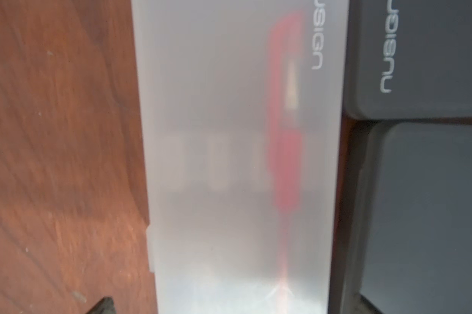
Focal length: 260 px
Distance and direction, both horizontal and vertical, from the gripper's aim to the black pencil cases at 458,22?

Shift 7.3 cm right and 8.7 cm up.

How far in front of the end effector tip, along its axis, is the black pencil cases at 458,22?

3.0 cm in the pointing direction.

